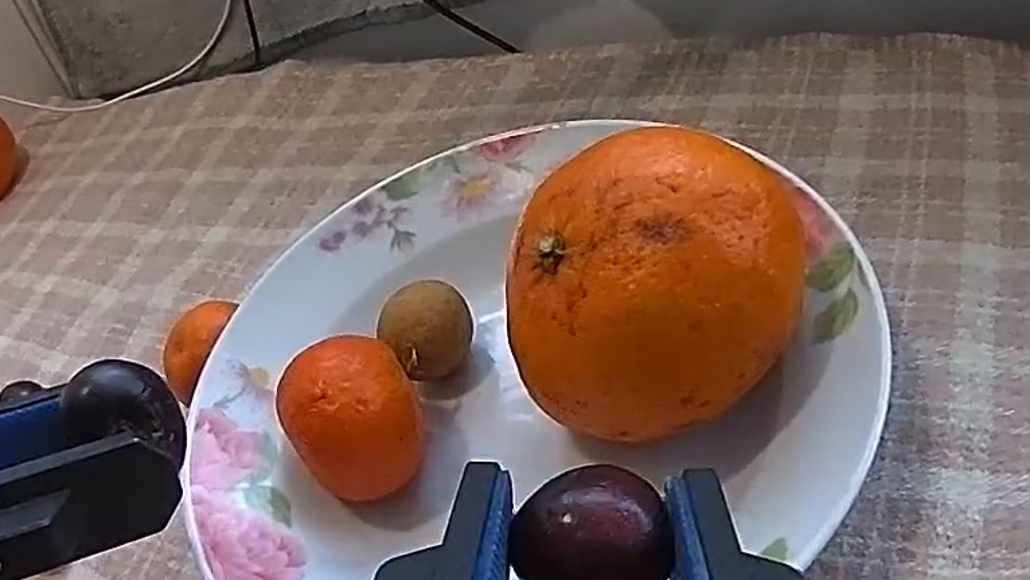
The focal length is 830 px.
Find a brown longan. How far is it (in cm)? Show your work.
Pixel: (425, 329)
Opposite edges: (399, 289), (461, 369)
Apparent size = sqrt((461 - 399)^2 + (369 - 289)^2) = 101 px
Real size: about 2.8 cm
Distance = focal length * real size / apparent size = 830 * 2.8 / 101 = 23.0 cm
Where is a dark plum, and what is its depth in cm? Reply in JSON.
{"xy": [123, 405], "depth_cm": 13.2}
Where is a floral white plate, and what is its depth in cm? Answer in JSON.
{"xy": [859, 403], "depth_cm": 16.5}
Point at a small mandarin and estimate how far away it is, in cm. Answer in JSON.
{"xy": [351, 419], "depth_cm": 18.5}
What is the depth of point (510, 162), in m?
0.257
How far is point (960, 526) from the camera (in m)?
0.167
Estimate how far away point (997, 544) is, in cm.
16.1
